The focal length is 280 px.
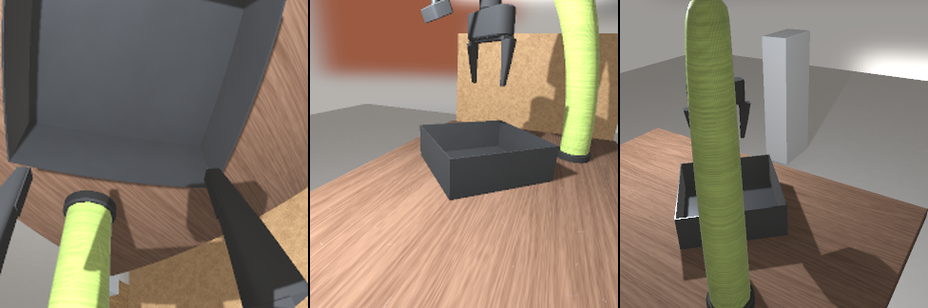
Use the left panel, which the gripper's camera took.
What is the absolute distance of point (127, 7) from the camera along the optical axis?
273 millimetres

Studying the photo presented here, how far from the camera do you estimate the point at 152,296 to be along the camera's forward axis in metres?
0.67

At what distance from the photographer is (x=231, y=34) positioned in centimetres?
30.4

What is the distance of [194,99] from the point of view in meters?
0.36

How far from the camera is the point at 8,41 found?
0.22m

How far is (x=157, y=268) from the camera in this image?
72.2cm

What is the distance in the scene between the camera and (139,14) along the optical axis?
0.916ft

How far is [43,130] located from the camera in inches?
13.99
